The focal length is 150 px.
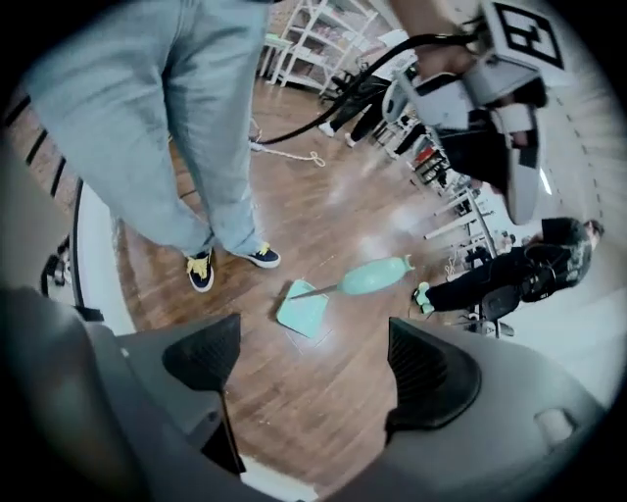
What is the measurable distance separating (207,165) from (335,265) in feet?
2.554

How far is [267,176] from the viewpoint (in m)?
0.897

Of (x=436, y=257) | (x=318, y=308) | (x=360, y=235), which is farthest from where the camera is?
(x=436, y=257)

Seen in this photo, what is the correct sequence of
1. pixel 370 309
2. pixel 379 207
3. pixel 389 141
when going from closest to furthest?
pixel 370 309
pixel 379 207
pixel 389 141

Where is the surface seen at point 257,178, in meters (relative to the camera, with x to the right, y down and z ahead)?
(-0.382, -0.457, 0.857)

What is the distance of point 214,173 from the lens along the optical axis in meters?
0.293

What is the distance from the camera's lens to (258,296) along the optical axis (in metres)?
0.632

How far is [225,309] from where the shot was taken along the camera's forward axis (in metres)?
0.549

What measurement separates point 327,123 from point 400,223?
1.514 m

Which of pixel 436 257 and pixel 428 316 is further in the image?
pixel 436 257

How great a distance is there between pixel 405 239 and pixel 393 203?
18.00 inches

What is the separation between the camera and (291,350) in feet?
1.998

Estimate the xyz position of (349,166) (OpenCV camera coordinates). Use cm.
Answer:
(33.8, -88.2, 141.2)

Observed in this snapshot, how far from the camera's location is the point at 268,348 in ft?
1.870

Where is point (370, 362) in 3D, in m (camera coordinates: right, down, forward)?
(0.334, 0.695, 0.762)

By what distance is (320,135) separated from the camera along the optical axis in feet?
4.653

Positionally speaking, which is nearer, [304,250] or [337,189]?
[304,250]

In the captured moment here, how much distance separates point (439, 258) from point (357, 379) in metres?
1.908

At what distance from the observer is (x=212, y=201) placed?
1.217 ft

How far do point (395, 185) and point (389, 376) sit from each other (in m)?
2.096

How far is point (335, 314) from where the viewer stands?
77.4 cm

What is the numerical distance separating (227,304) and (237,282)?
104 mm

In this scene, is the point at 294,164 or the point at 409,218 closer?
the point at 294,164
